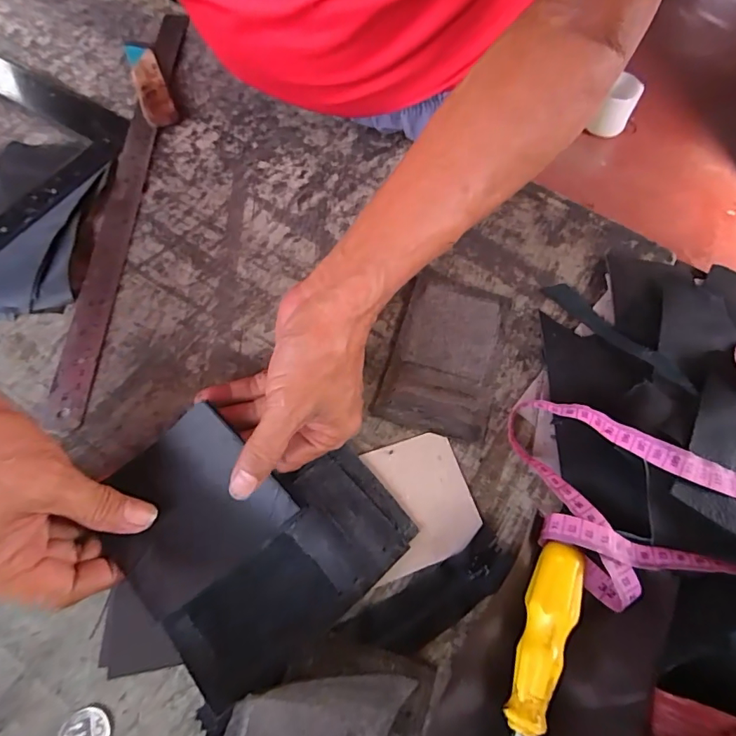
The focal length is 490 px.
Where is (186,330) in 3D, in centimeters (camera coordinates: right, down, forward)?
(-13.3, -3.0, 37.3)

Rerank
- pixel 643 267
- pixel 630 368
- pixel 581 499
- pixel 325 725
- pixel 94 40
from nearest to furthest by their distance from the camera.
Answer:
pixel 325 725 < pixel 581 499 < pixel 630 368 < pixel 643 267 < pixel 94 40

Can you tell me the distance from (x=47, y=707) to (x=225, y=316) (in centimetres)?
24.7

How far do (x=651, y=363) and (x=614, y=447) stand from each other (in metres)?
0.08

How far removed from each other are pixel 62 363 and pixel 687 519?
421 mm

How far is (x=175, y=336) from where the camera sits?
371 millimetres

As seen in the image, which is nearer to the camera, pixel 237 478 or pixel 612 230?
pixel 237 478

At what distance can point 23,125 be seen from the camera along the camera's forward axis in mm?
467

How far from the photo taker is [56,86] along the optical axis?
0.49 meters

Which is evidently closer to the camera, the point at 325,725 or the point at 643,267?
the point at 325,725

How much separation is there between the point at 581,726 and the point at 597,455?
0.15m

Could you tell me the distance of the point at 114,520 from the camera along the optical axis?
11.11 inches

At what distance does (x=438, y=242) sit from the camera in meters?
0.28

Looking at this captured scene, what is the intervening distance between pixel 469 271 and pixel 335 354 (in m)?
0.18

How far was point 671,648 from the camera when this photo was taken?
26.2cm

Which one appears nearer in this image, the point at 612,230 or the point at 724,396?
the point at 724,396

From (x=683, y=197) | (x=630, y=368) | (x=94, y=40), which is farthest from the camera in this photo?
(x=683, y=197)

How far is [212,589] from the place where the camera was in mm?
287

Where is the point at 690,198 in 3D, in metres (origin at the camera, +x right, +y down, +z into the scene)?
(1.180, -0.619, 1.658)

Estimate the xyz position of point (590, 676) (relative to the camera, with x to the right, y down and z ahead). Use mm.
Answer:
(125, 171, 270)

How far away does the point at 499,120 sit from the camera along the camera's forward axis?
266 millimetres

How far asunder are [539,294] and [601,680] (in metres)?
0.26

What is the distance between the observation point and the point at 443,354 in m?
0.36
